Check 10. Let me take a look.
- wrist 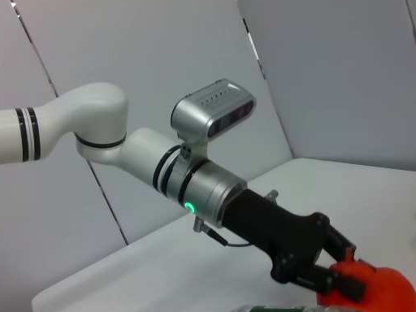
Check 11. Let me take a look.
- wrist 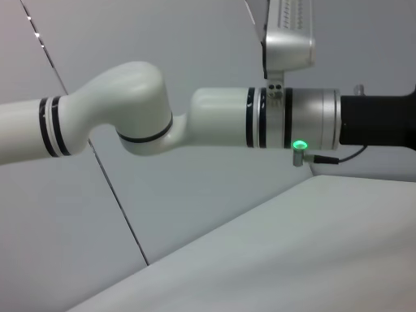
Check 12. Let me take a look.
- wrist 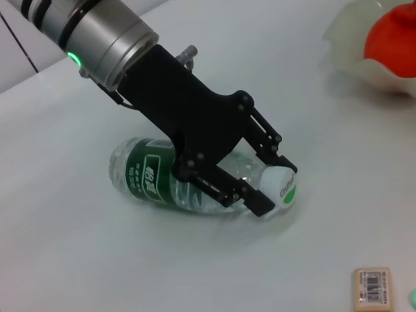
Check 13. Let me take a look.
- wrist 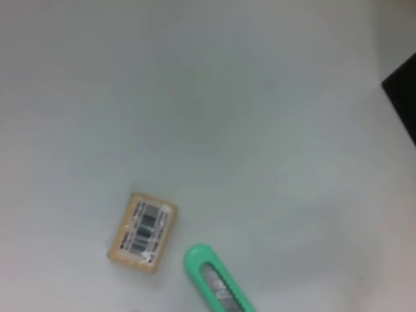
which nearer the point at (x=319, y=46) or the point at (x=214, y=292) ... The point at (x=214, y=292).
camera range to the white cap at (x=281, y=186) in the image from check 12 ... 14.7 inches.
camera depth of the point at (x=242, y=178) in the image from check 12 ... 14.4 inches.
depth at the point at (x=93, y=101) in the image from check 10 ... 20.6 inches.
